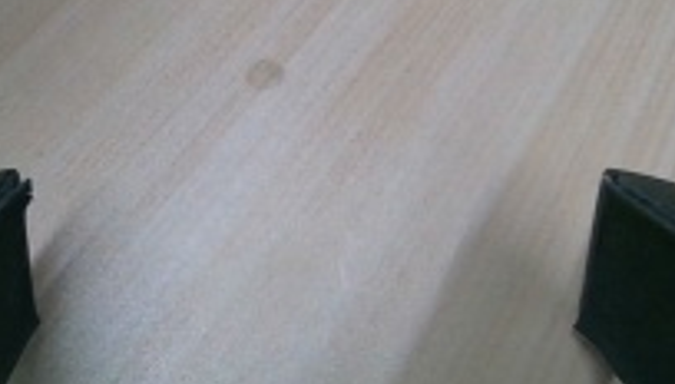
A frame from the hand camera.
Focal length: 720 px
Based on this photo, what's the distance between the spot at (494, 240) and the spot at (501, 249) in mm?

2 mm

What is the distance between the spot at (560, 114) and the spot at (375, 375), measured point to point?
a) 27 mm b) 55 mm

b

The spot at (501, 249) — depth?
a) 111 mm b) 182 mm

a

